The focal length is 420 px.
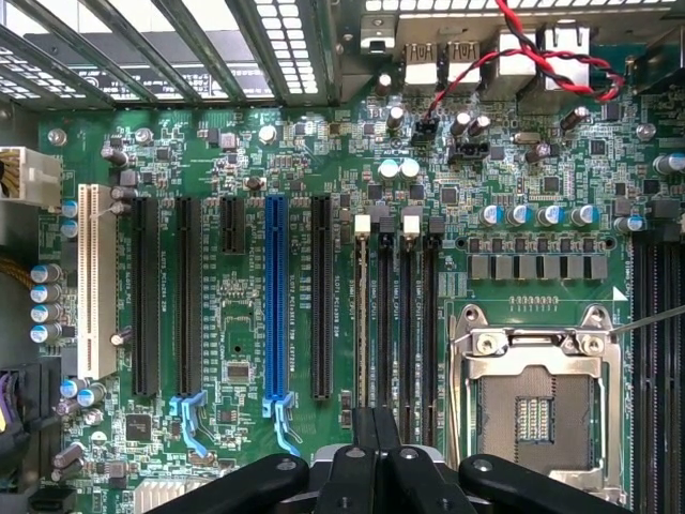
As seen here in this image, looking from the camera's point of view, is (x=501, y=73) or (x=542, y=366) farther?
(x=542, y=366)

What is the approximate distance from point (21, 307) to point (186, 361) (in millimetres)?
82

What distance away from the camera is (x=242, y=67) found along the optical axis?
196mm

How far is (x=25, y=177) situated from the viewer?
0.176 meters

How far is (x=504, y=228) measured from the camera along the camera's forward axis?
0.191 m

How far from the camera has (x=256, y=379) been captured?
0.195 metres

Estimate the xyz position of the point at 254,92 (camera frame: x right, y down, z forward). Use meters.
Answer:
(-0.041, -0.079, 0.195)

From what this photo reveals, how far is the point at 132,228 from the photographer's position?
189 millimetres

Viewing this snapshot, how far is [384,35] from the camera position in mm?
166

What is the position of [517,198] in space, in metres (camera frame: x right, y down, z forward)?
(0.080, -0.029, 0.191)

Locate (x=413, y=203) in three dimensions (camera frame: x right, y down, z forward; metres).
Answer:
(0.033, -0.027, 0.193)

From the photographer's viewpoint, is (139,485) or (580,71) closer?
(580,71)

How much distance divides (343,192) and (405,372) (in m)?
0.087

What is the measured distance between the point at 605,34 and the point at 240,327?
0.198 m

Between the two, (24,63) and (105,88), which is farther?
(105,88)

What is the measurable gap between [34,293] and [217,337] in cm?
8.5

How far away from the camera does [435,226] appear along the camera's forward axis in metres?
0.174

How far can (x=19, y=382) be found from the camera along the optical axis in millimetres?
174

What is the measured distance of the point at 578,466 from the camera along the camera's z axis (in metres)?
0.187

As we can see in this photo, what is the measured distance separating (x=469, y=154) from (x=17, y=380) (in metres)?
0.215

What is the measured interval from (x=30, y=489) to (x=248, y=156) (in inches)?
7.31
